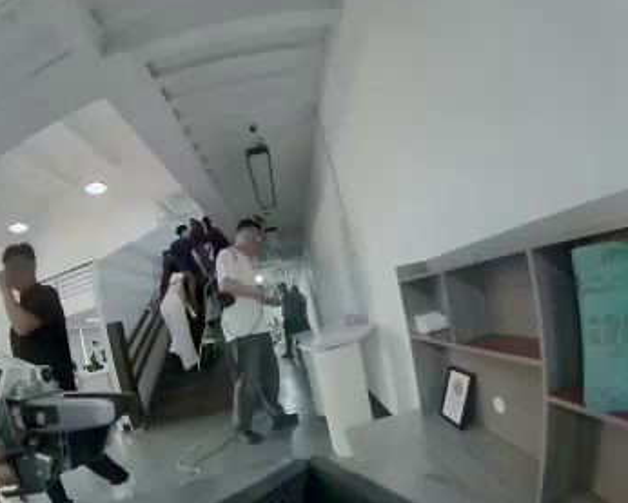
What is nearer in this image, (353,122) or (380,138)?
(380,138)

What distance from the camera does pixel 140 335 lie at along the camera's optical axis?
127.88 inches

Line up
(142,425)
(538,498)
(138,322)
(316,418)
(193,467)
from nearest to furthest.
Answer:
(538,498) → (193,467) → (316,418) → (142,425) → (138,322)

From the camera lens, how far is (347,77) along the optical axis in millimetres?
1511

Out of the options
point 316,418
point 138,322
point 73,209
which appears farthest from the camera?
point 73,209

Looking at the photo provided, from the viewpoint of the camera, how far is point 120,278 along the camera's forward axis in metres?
3.264

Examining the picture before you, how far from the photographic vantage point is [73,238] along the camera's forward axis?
5087mm

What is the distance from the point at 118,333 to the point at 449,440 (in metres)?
3.402

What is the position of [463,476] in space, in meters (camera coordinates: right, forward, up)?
(0.401, 0.497, -0.554)

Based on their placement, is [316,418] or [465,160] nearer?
[465,160]

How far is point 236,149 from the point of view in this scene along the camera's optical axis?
263.4 centimetres

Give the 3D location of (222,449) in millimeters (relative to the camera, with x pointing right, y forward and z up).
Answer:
(-741, 1709, -1513)

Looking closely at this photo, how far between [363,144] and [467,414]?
1.370 m

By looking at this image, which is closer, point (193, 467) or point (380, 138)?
point (380, 138)

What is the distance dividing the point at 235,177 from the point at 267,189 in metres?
0.519

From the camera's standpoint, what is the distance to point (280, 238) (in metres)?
4.879

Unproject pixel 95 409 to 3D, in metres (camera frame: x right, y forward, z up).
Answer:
(-0.218, 0.194, -0.140)

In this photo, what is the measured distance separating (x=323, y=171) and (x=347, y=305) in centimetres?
125.4

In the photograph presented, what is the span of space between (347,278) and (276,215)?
95.80 inches

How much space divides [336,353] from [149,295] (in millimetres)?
3635

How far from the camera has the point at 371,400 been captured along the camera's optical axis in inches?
83.52

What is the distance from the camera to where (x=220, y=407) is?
2.783 meters

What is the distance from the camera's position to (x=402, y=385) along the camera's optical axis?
1434 mm
